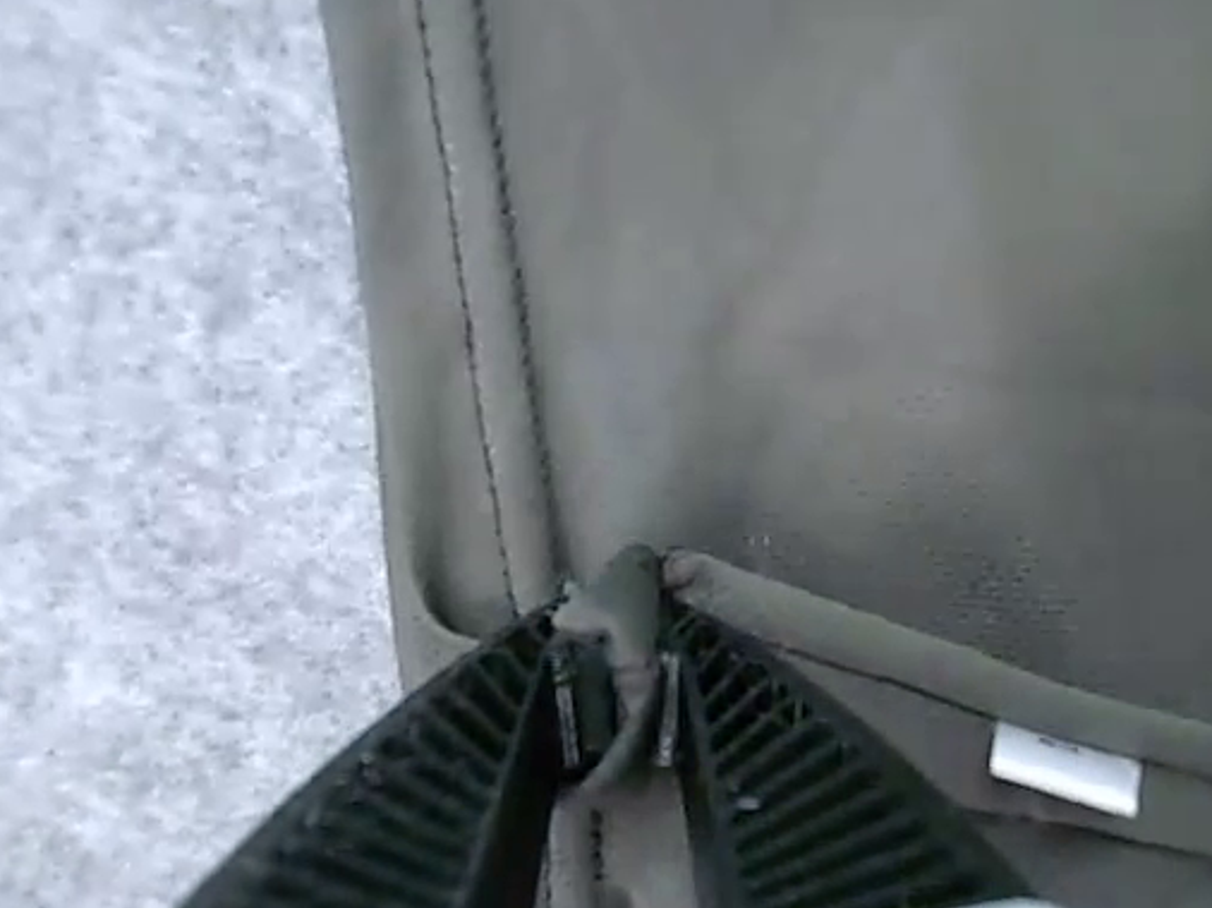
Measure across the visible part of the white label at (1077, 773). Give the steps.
Real size ≈ 1.8 cm
Opposite edges: (990, 749), (1137, 791)
Apparent size = sqrt((1137 - 990)^2 + (791 - 749)^2) = 153 px
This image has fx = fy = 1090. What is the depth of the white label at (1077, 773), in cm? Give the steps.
Depth = focal length * real size / apparent size = 1090 * 1.8 / 153 = 12.8 cm
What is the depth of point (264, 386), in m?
0.138
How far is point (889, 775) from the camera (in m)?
0.096
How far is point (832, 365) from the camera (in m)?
0.129
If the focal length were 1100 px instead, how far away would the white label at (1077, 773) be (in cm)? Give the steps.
Depth = focal length * real size / apparent size = 1100 * 1.8 / 153 = 12.9 cm
